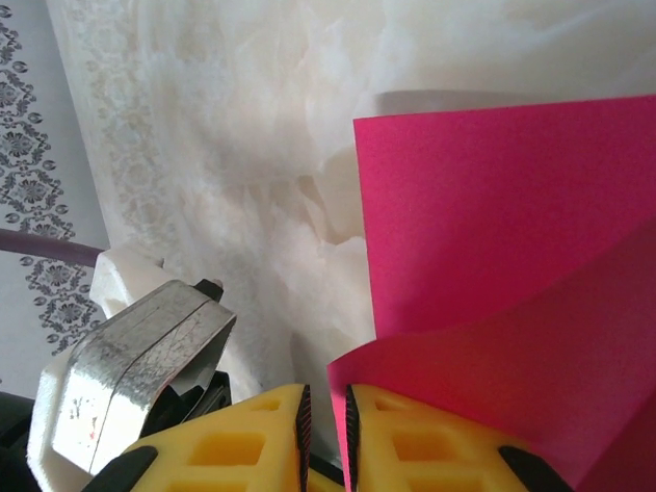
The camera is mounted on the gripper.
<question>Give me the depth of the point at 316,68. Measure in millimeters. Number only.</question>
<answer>107</answer>
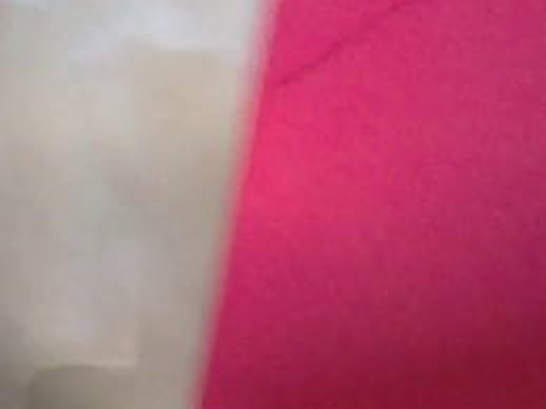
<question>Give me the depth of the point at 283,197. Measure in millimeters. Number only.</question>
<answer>81</answer>
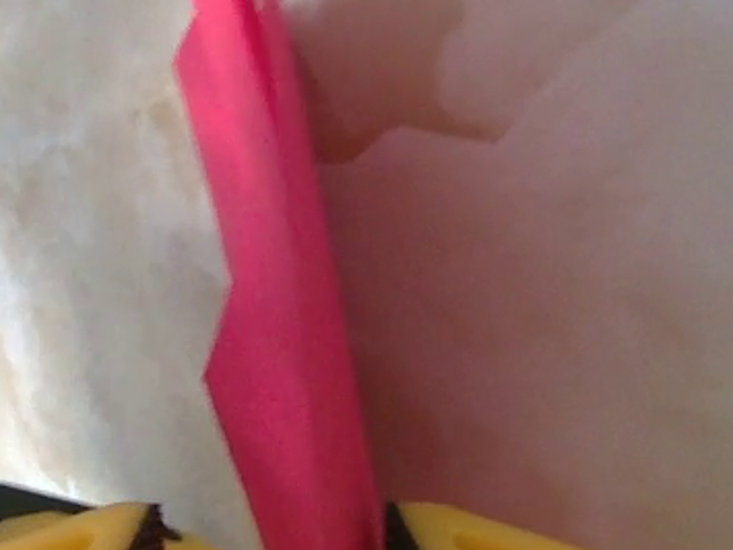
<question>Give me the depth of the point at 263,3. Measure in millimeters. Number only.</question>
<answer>125</answer>
